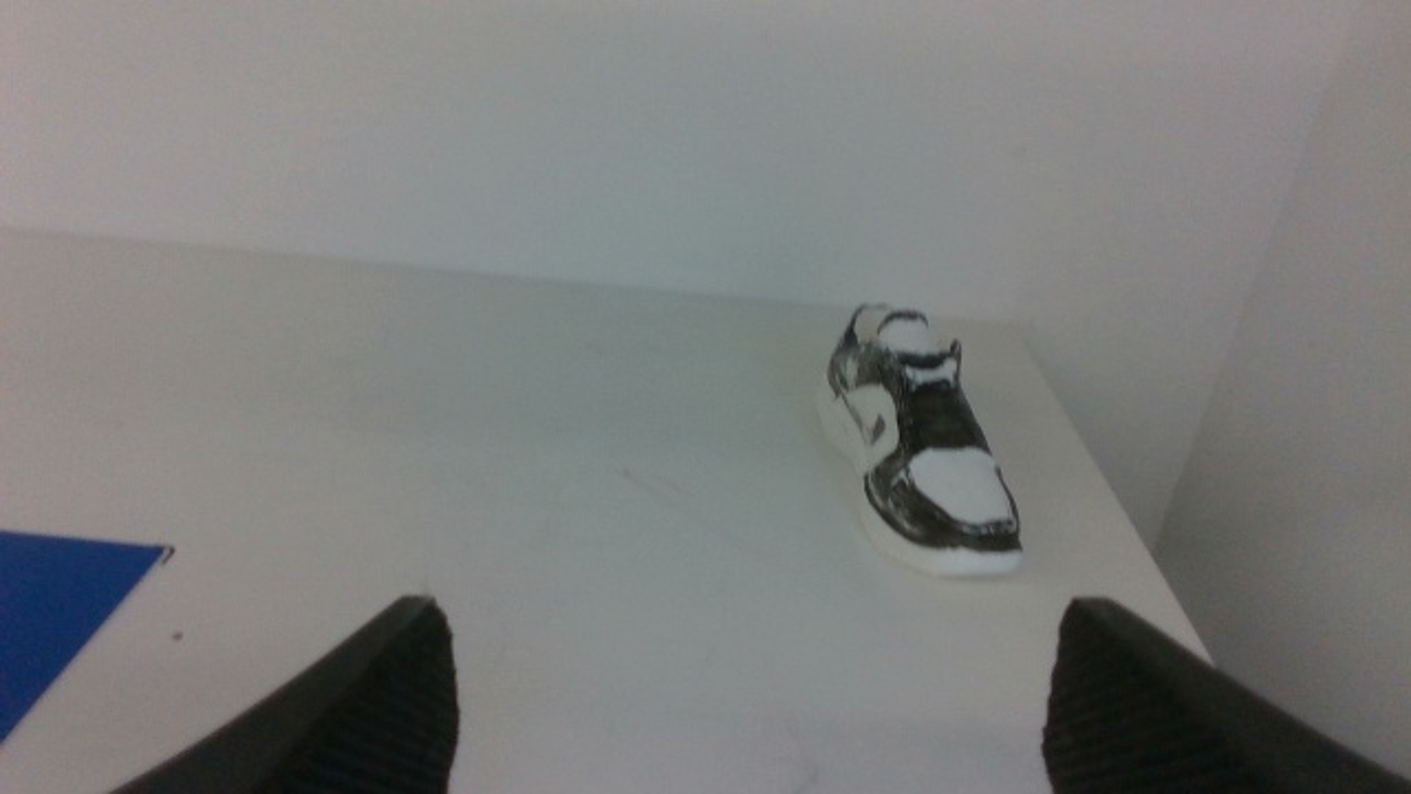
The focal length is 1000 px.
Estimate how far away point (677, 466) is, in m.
0.473
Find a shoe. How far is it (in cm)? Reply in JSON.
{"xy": [894, 409], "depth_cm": 43.2}
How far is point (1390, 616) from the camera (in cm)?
49.1
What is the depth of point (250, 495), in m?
0.419
